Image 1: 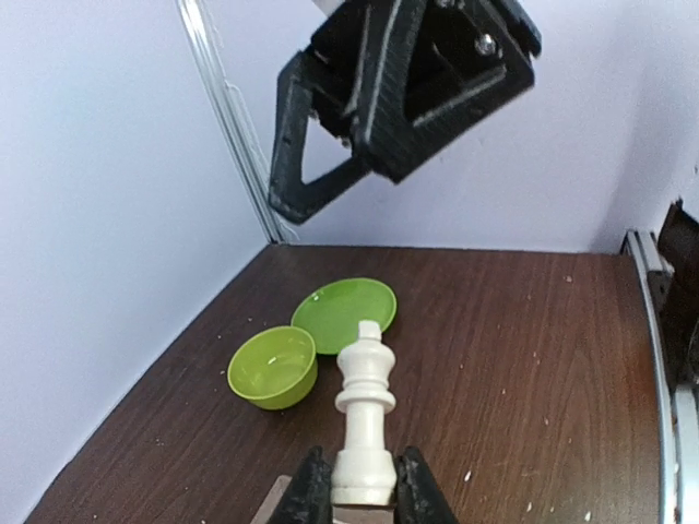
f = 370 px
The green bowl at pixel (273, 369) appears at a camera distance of 45.1 centimeters.
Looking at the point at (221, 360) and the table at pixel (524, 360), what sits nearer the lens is the table at pixel (524, 360).
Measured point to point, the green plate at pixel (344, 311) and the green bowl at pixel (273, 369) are 13.7 centimeters apart.
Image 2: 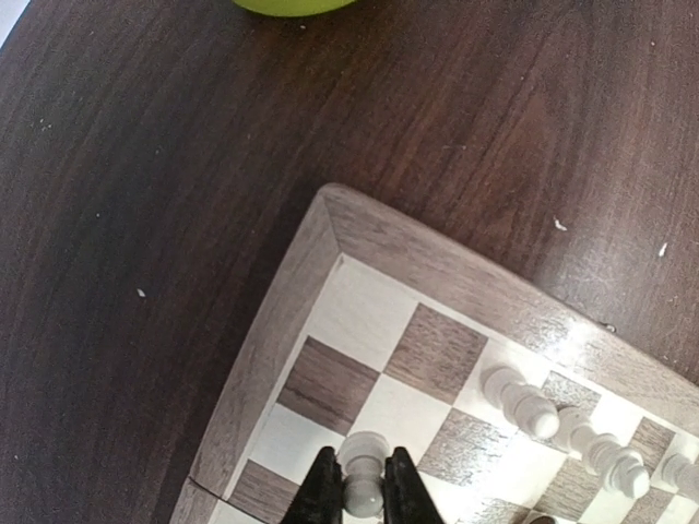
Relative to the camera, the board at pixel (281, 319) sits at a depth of 13.5 centimeters.
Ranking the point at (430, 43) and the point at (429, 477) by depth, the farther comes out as the point at (430, 43).
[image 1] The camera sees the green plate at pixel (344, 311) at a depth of 53.1 centimeters.
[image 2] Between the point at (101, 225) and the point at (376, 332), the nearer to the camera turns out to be the point at (376, 332).
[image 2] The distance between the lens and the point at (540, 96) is 15.4 centimeters.
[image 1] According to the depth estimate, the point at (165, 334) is 60.3 centimeters from the camera.
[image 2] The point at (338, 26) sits 16.0 centimeters from the camera.
